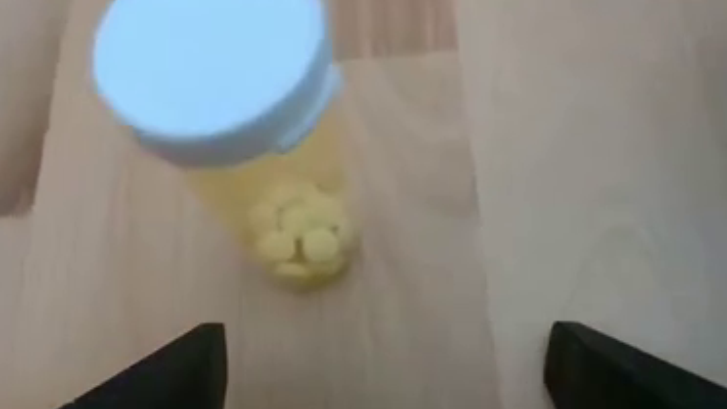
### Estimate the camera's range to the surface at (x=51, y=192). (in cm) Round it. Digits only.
13

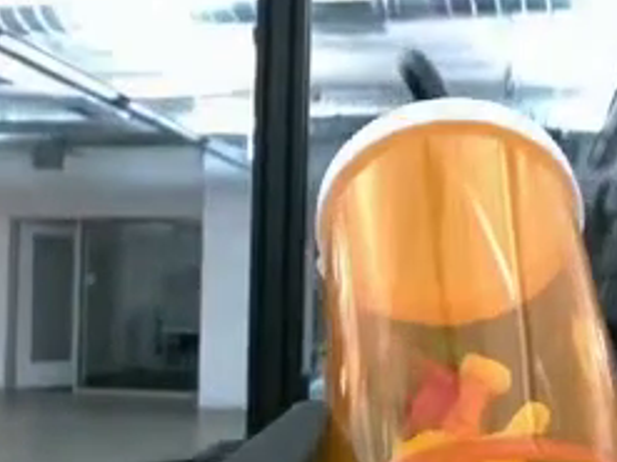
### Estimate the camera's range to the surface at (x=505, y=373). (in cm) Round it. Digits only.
9

